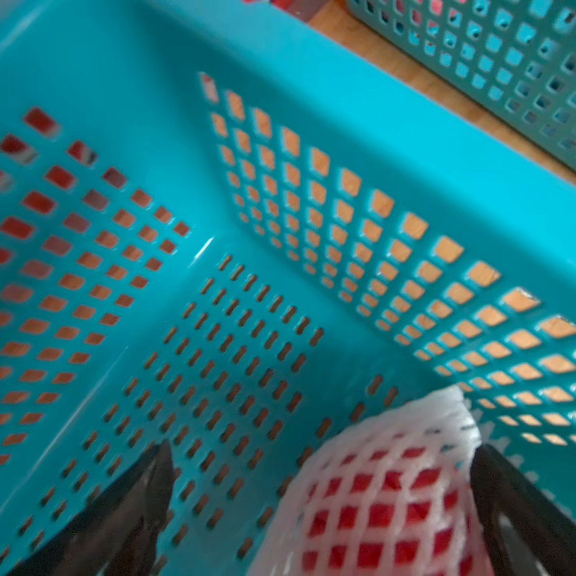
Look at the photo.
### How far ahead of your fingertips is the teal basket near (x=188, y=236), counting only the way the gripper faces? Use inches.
Approximately 3.8 in.

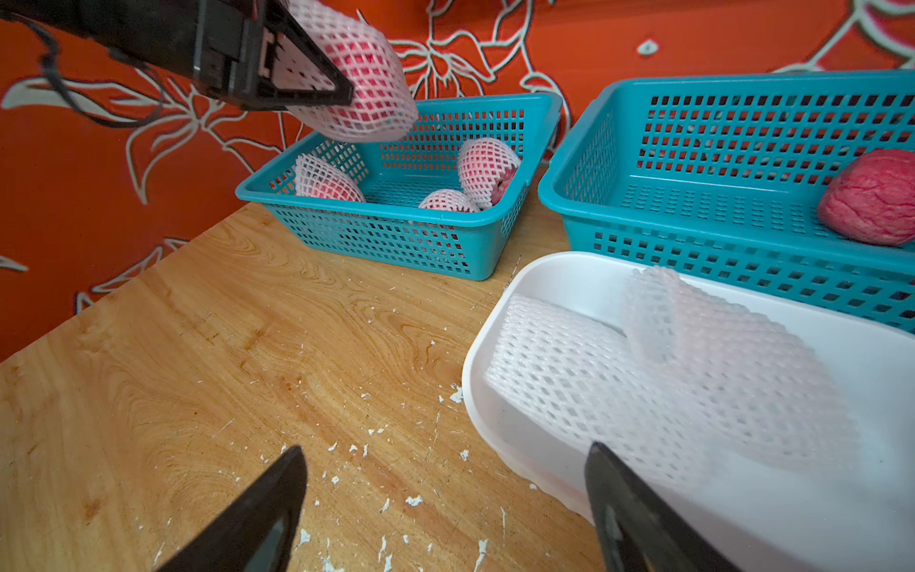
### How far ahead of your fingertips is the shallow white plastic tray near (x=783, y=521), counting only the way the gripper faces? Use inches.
Approximately 1.7 in.

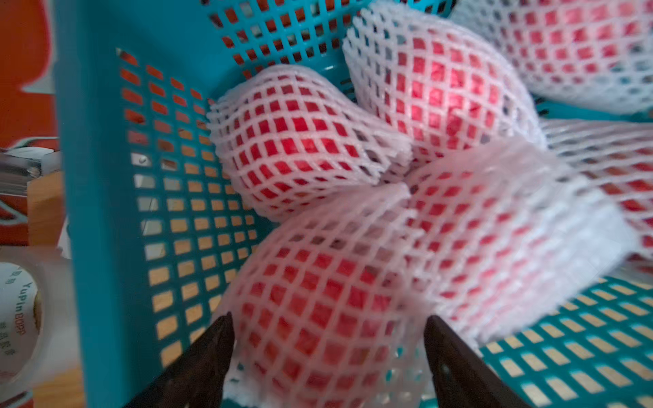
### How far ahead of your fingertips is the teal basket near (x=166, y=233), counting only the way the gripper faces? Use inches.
Approximately 1.5 in.

